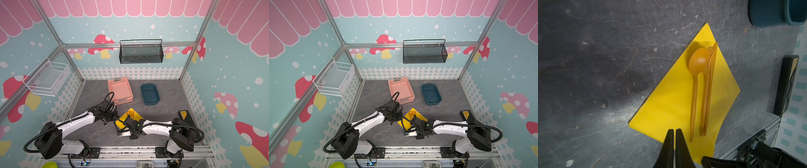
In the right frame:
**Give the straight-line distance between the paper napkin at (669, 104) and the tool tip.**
Distance is 6.9 cm.

